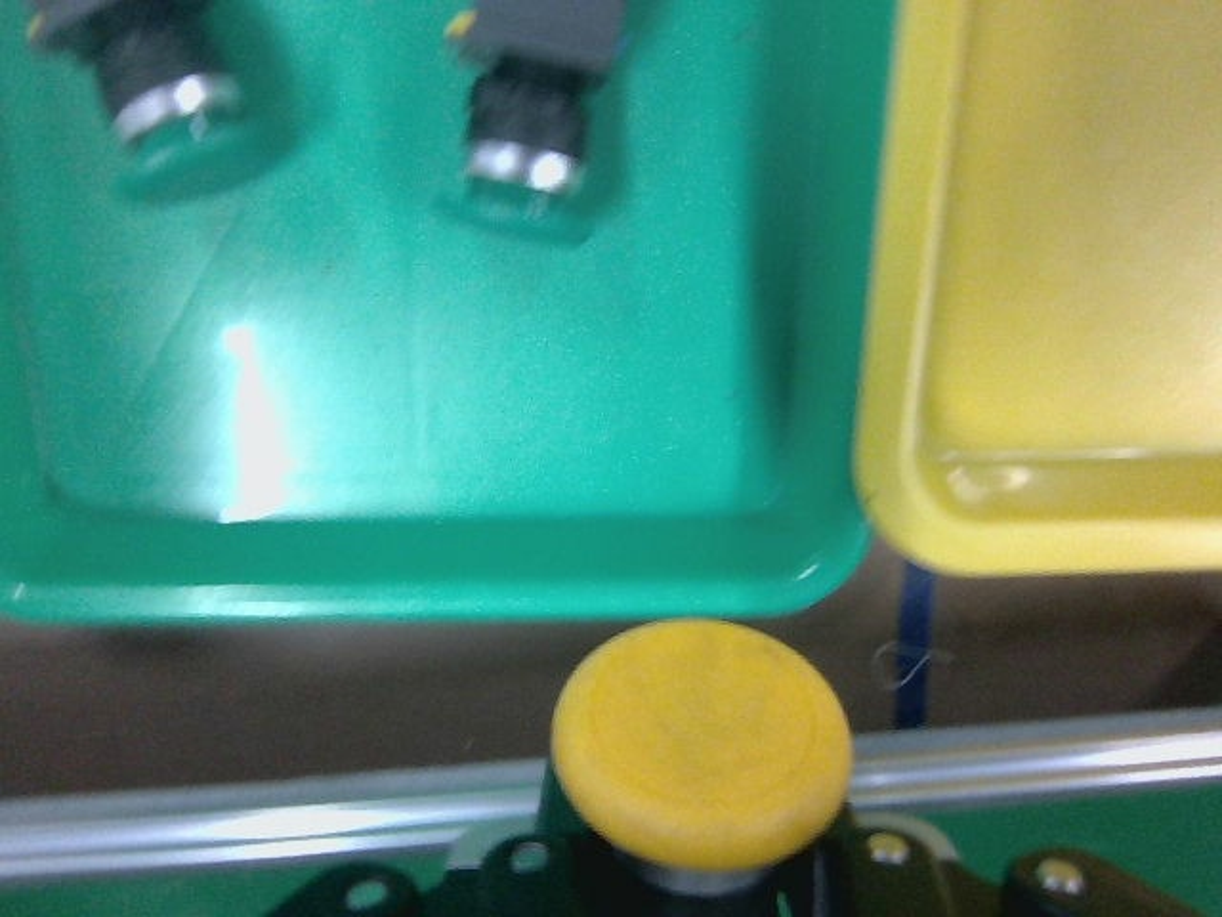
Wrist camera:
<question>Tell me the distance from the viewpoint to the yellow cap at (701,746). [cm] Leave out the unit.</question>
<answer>11.7</answer>
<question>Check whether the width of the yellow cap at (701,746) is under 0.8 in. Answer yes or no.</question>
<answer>no</answer>
